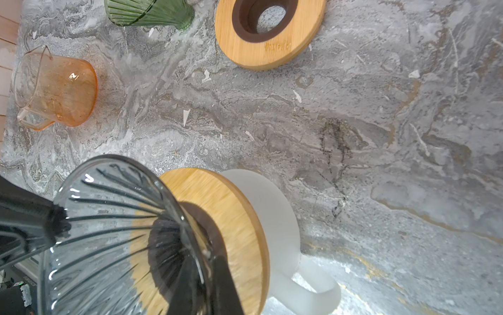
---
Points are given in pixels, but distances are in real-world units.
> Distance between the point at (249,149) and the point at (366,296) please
roughly 13.5 cm
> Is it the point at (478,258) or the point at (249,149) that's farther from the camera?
the point at (249,149)
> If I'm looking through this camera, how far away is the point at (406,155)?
roughly 19.6 cm
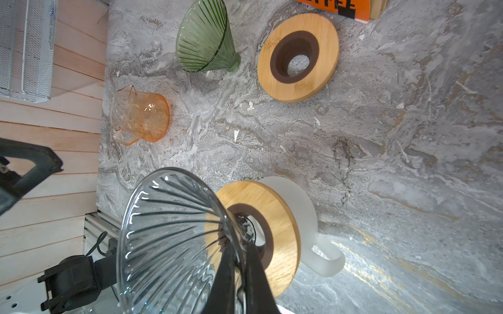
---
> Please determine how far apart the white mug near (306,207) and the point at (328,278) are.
roughly 8.4 cm
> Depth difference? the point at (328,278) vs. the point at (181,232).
roughly 7.3 cm
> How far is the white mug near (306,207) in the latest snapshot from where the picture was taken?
roughly 21.2 cm
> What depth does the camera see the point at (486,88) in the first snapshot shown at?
roughly 18.2 cm
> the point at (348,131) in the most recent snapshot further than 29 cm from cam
no
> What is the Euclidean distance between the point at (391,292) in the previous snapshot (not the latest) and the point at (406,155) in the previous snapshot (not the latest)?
roughly 9.1 cm
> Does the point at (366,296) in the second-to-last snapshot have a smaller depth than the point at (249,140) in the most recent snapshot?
yes
